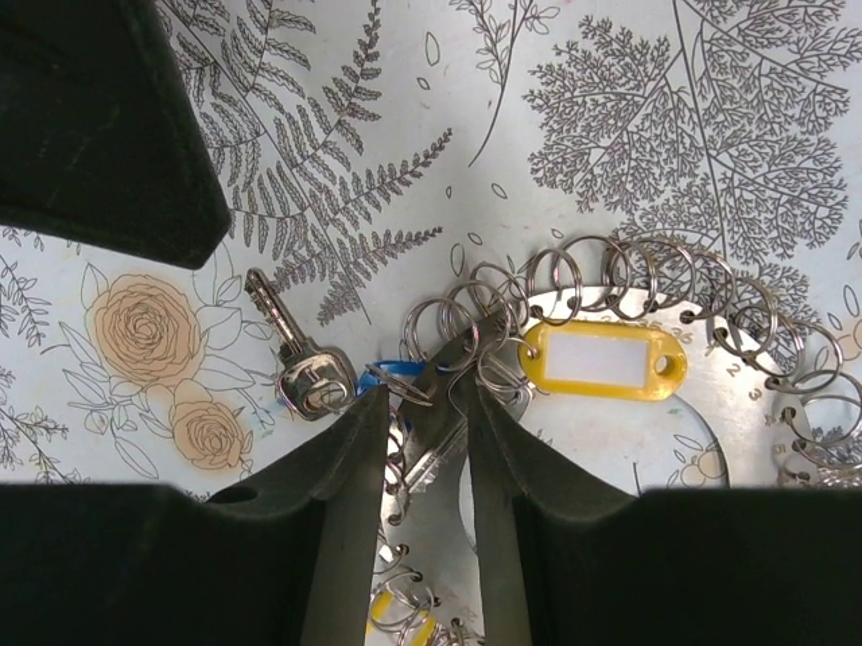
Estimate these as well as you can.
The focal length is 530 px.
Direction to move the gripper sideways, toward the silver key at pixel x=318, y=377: left.
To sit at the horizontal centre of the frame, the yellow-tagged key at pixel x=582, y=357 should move left.
